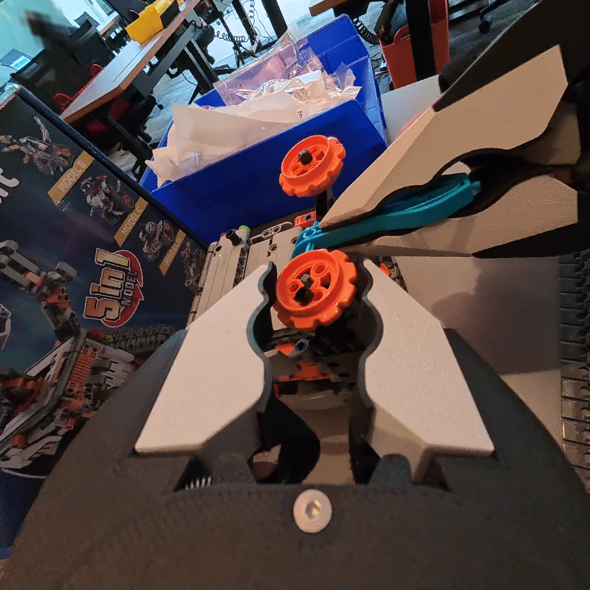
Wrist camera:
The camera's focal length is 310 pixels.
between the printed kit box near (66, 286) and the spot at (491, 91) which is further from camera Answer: It would be the printed kit box near (66, 286).
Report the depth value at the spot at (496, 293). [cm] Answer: I'd say 22.4 centimeters.
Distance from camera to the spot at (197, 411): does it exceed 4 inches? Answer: No
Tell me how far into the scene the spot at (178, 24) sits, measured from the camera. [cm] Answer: Depth: 203.4 centimeters.
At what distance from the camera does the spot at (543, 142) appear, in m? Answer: 0.119 meters.
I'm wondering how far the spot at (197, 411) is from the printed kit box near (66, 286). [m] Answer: Somewhere around 0.215 meters.
